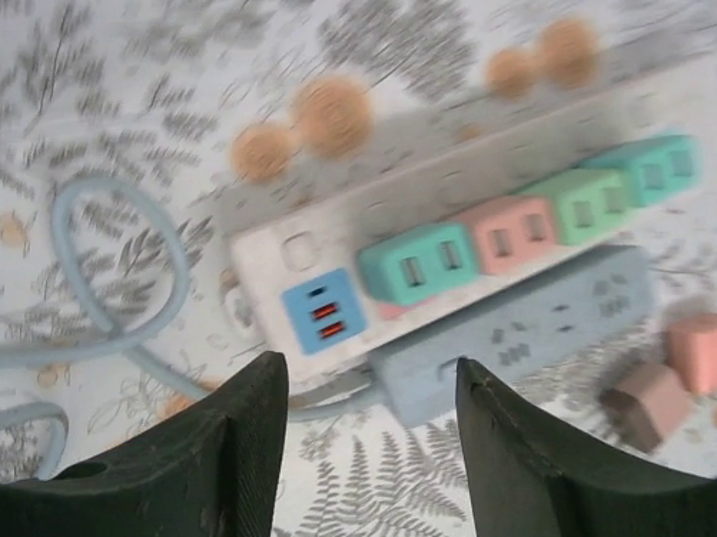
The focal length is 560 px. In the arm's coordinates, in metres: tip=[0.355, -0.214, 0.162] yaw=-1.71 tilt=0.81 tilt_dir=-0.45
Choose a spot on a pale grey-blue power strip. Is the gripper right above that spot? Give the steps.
Pale grey-blue power strip: pixel (537, 322)
Where the gripper would land: (294, 309)
Gap right in the picture ≈ 0.137 m
Gap up in the picture ≈ -0.013 m
Picture right, in the arm's axes = (cos(yaw), sin(yaw)) = (cos(-1.71), sin(-1.71)) = (-0.139, -0.990)
Picture up, in the arm's axes = (-sin(yaw), cos(yaw)) = (0.990, -0.139)
Move = gap right · picture right + gap up · picture up = 0.137 · (-0.139, -0.990) + (-0.013) · (0.990, -0.139) = (-0.032, -0.134) m
Target = tip + move = (0.355, -0.214) + (-0.032, -0.134) = (0.323, -0.348) m
Length of the move = √((-0.032)² + (-0.134)²) = 0.138 m
Lined up (within 0.02 m)? 0.138 ≥ 0.02, so no
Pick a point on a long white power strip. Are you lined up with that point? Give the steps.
Long white power strip: pixel (279, 255)
Where the gripper would land: (294, 309)
Gap right in the picture ≈ -0.006 m
Gap up in the picture ≈ 0.026 m
Picture right, in the arm's axes = (cos(yaw), sin(yaw)) = (cos(-1.71), sin(-1.71)) = (-0.139, -0.990)
Picture up, in the arm's axes = (-sin(yaw), cos(yaw)) = (0.990, -0.139)
Move = gap right · picture right + gap up · picture up = -0.006 · (-0.139, -0.990) + 0.026 · (0.990, -0.139) = (0.027, 0.002) m
Target = tip + move = (0.355, -0.214) + (0.027, 0.002) = (0.382, -0.212) m
Length of the move = √(0.027² + 0.002²) = 0.027 m
Lined up (within 0.02 m)? 0.027 ≥ 0.02, so no
